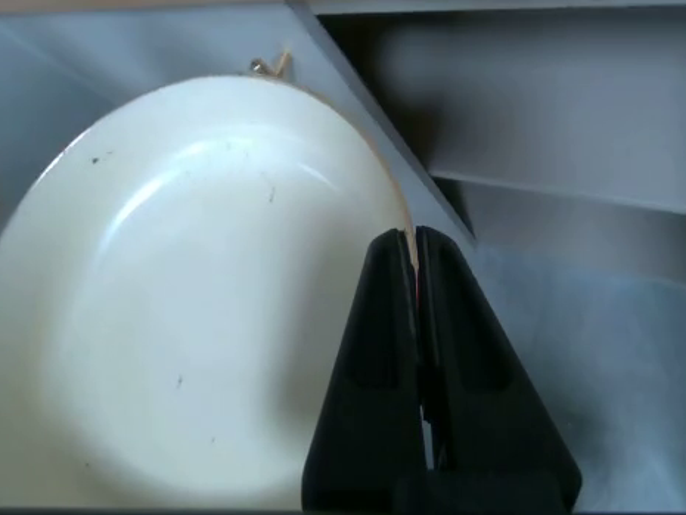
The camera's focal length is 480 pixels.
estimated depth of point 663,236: 0.696 m.
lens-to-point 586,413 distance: 0.818 m.
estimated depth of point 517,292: 0.925 m.
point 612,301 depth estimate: 0.826 m.
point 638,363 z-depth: 0.785 m.
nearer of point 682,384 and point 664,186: Point 664,186.
